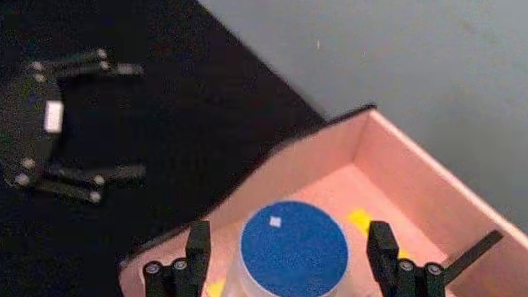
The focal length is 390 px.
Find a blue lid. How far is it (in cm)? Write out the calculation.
Location: (295, 253)
Edge pixels: (240, 250), (347, 250)
Span in pixels = 347 - 240 = 107 px
True span ≈ 5.1 cm
Depth = focal length · true span / span in pixels = 390 · 5.1 / 107 = 18.6 cm
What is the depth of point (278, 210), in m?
0.203
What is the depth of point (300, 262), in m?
0.182
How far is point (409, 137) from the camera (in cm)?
37.9
